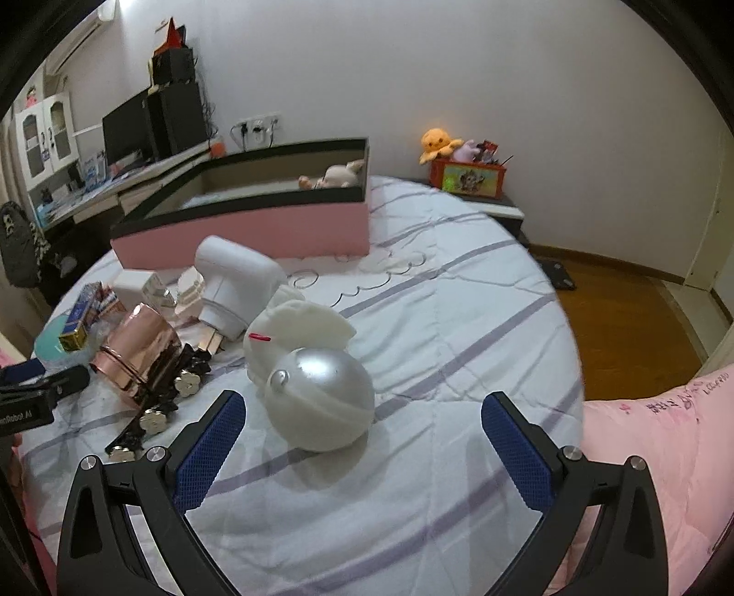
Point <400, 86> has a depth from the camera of 0.96 meters.
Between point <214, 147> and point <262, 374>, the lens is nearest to point <262, 374>.
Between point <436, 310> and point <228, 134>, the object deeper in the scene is point <228, 134>.
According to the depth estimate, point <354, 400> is 0.10 meters from the camera.
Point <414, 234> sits 0.24 meters from the camera.
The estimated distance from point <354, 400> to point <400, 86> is 1.37 meters.
